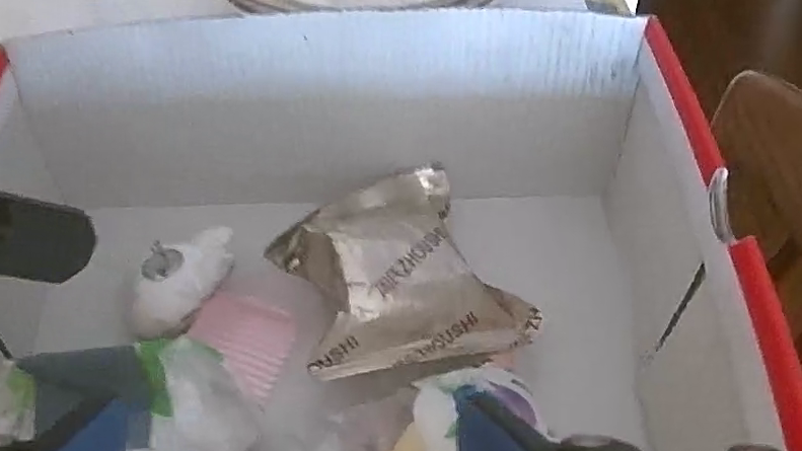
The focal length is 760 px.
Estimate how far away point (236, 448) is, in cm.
23.1
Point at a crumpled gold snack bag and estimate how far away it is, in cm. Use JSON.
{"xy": [404, 279], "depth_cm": 28.4}
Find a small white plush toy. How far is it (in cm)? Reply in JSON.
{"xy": [175, 284], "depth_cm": 30.8}
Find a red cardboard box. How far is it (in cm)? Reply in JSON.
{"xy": [312, 86], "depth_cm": 31.6}
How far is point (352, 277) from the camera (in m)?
0.281
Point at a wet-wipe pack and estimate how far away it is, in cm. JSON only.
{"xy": [150, 410], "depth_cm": 23.2}
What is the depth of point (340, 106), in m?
0.323
